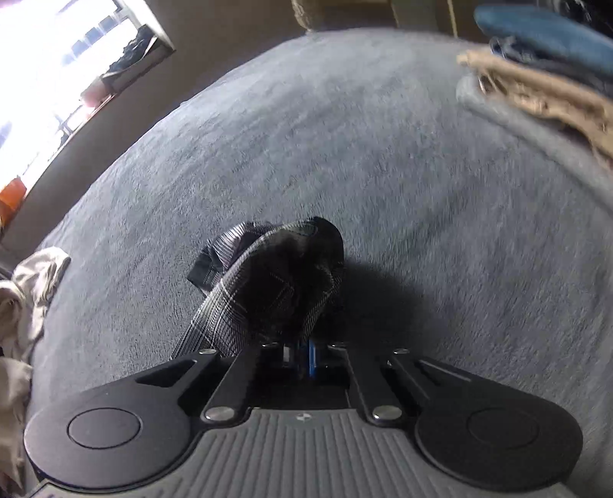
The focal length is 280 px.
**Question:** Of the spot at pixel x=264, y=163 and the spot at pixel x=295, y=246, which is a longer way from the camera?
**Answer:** spot at pixel x=264, y=163

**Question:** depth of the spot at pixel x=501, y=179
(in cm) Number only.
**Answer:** 16.3

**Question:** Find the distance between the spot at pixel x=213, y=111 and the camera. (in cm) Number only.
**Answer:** 43.7

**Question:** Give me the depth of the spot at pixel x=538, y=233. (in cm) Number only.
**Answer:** 13.3

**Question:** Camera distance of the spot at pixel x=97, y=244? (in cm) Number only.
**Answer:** 35.7

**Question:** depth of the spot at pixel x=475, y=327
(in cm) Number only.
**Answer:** 12.6

